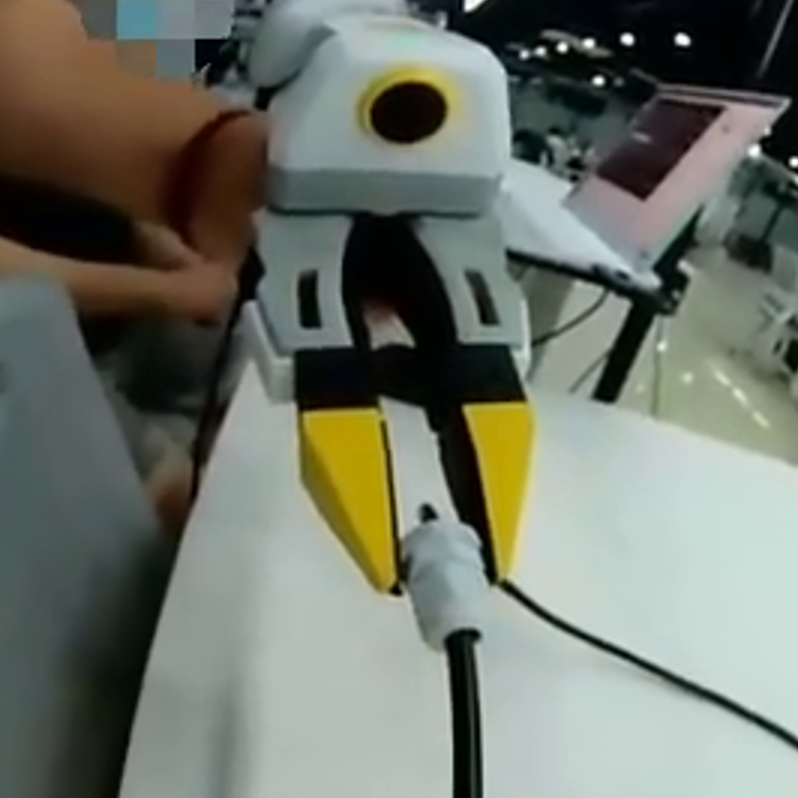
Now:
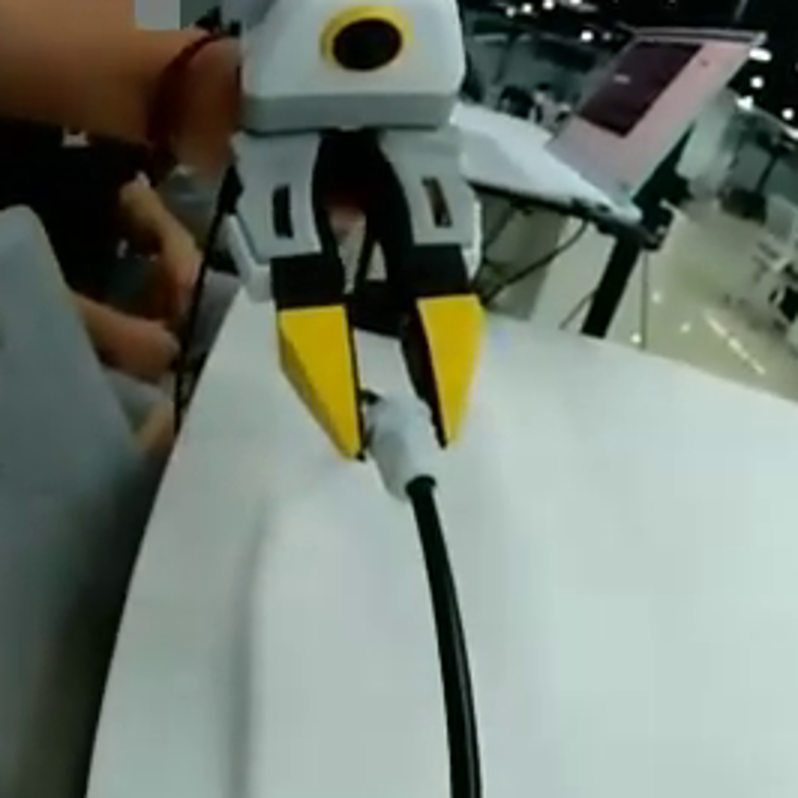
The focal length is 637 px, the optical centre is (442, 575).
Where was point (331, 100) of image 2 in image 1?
[366, 177]
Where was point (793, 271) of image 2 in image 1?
[797, 322]
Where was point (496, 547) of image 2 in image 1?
[512, 624]
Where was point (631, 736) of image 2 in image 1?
out of view
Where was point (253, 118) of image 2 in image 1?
[279, 193]
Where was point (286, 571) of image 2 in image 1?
[304, 646]
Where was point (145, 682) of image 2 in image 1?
[163, 757]
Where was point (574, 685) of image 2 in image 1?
[587, 767]
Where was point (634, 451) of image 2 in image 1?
[647, 522]
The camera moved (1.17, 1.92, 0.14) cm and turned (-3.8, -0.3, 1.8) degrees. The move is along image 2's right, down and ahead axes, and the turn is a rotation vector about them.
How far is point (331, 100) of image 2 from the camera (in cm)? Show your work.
In image 1: (366, 177)
Lens distortion: too large to triangulate
Depth by eye: about 16.4 cm
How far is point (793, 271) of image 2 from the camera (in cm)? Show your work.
In image 1: (797, 322)
Lens distortion: too large to triangulate
Depth by eye: about 362.5 cm
